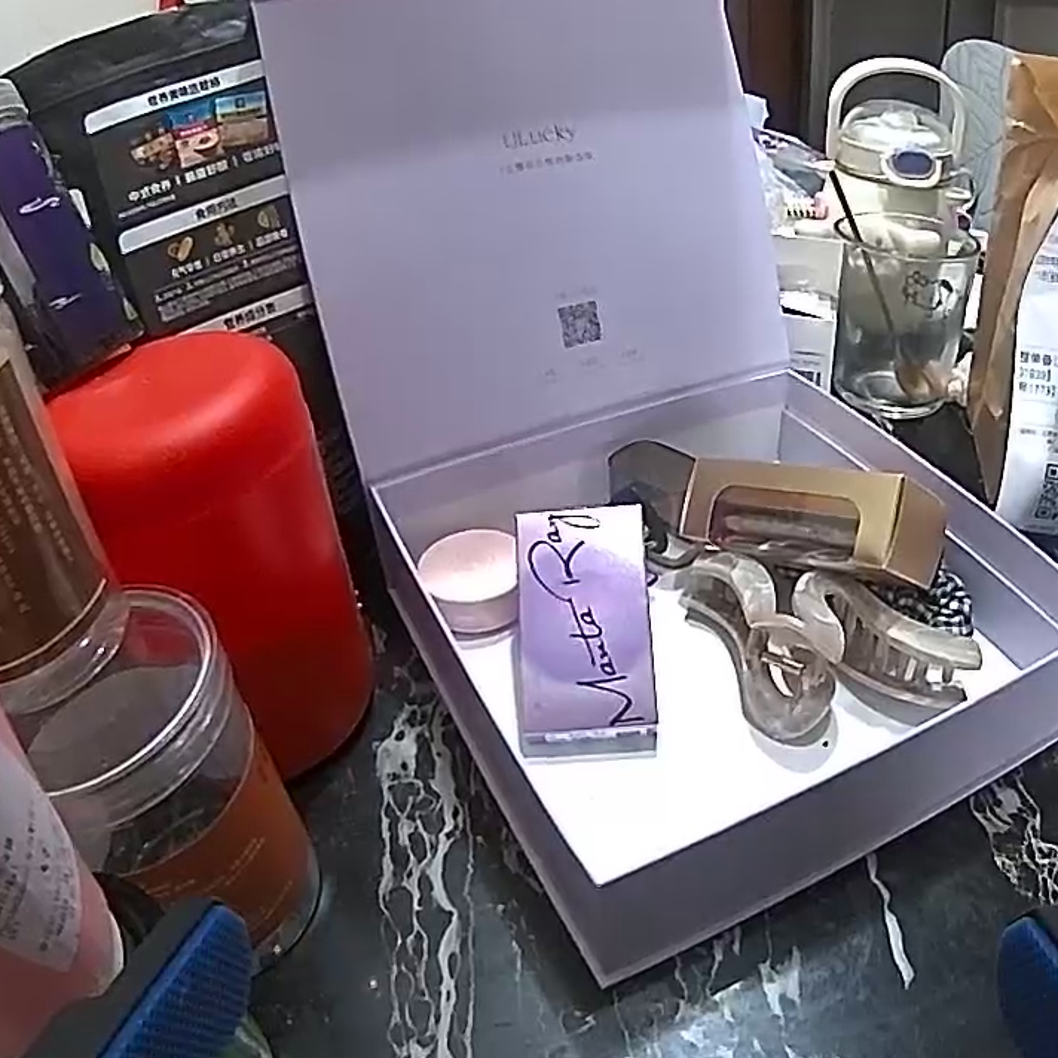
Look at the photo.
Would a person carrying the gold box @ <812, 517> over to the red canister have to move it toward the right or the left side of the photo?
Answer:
left
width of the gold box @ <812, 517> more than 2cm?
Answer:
Yes
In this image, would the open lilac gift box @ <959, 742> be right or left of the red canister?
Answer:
right
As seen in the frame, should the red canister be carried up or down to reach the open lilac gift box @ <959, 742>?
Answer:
down
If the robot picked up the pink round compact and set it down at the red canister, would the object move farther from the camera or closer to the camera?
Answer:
closer
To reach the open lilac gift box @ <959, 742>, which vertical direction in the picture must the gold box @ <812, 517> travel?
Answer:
down
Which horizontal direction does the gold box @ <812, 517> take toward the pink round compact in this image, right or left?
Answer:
left
